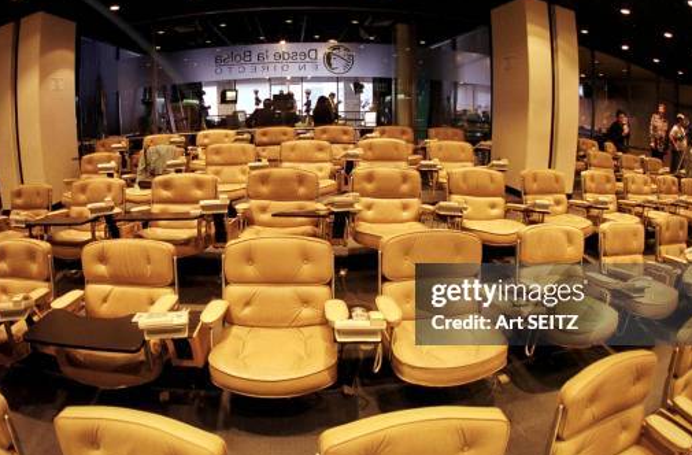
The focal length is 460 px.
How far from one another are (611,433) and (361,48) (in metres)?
8.99

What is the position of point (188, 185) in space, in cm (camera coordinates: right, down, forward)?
(-132, -35, 385)

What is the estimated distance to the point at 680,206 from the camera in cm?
369

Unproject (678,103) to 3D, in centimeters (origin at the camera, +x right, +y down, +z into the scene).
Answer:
(267, -100, 373)

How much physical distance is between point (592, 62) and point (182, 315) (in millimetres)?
7008

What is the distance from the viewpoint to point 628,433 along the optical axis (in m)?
1.71

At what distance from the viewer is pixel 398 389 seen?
8.07ft

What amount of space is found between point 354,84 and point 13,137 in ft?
24.1

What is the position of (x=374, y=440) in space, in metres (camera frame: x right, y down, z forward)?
(0.07, 0.54, 1.20)

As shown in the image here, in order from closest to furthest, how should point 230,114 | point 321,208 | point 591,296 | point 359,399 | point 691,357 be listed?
point 691,357 < point 359,399 < point 591,296 < point 321,208 < point 230,114

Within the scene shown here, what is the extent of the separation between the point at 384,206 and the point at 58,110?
132 inches

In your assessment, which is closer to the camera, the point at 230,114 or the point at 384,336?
the point at 384,336

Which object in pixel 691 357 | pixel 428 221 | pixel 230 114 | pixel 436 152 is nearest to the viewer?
pixel 691 357

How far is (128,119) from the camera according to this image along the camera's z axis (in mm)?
8678

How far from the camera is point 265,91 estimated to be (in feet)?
32.5

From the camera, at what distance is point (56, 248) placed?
3499 mm

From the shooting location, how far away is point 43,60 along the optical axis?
4026 millimetres

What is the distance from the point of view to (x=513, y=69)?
7069mm

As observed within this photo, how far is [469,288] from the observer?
2.71m

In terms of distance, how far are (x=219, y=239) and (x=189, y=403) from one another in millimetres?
1679

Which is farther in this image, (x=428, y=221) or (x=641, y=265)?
(x=428, y=221)

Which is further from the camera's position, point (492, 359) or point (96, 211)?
point (96, 211)

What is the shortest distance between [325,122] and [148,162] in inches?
129
